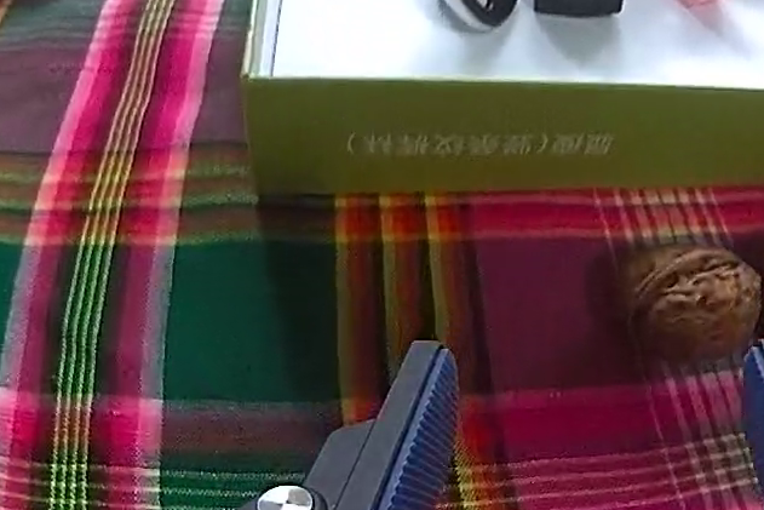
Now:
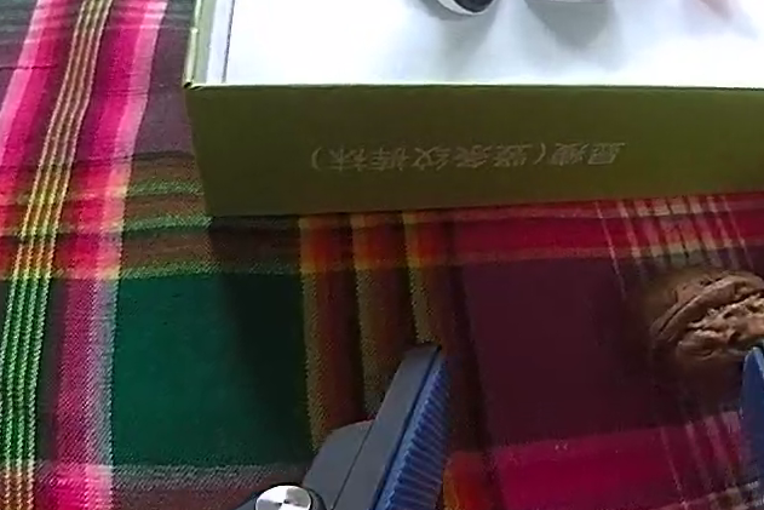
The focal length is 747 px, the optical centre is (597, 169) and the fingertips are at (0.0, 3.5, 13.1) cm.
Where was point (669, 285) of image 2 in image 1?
[648, 256]
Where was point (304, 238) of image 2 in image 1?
[339, 213]
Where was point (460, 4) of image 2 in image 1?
[479, 20]
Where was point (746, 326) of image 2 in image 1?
[713, 292]
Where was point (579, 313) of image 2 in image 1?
[575, 283]
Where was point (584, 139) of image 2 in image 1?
[581, 131]
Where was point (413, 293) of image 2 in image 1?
[432, 262]
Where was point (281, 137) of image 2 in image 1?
[321, 123]
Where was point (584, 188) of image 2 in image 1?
[583, 176]
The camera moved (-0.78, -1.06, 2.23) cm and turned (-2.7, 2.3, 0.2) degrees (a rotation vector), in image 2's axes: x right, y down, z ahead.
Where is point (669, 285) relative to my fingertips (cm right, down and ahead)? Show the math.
Same point in image 1: (648, 256)
Lens distortion: small
Corrected for the turn = (648, 256) rotated by (2.7, -2.3, -0.2) degrees = (618, 220)
Disparity in y = 220 − 285 = -65 px
Pixels from centre = 220 − 169 = 51 px
Depth = (focal length × move down − pixels from centre × move ahead) / disparity = (747 × (-1.06) − 51 × 2.23) / (-65) = (-791.82 − 113.73) / (-65) = -905.55 / (-65) = 13.9 cm
Right of the camera = (x − centre x) × depth / focal length = (669 − 597) × 13.9 / 747 = 1.3 cm
Down from the camera = (y − centre y) × depth / focal length = (285 − 169) × 13.9 / 747 = 2.2 cm
From the fingertips = (right, down, depth) − fingertips = (1.3, 2.2, 13.9) − (0.0, 3.5, 13.1) = (1.3, -1.3, 0.8) cm
If I closed now, would that point be between the fingertips? maybe
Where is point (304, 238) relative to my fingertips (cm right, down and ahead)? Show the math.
Same point in image 1: (339, 213)
Lens distortion: significant, but it mostly cancels in the depth
Corrected for the turn = (339, 213) rotated by (2.7, -2.3, -0.2) degrees = (306, 179)
Disparity in y = 179 − 238 = -59 px
Pixels from centre = 179 − 169 = 10 px
Depth = (focal length × move down − pixels from centre × move ahead) / disparity = (747 × (-1.06) − 10 × 2.23) / (-59) = (-791.82 − 22.3) / (-59) = -814.12 / (-59) = 13.8 cm
Right of the camera ≈ -5.7 cm
Down from the camera ≈ 1.3 cm
From the fingertips = (right, down, depth) − fingertips = (-5.7, 1.3, 13.8) − (0.0, 3.5, 13.1) = (-5.7, -2.2, 0.7) cm
If I closed now, would that point be between the fingertips? no
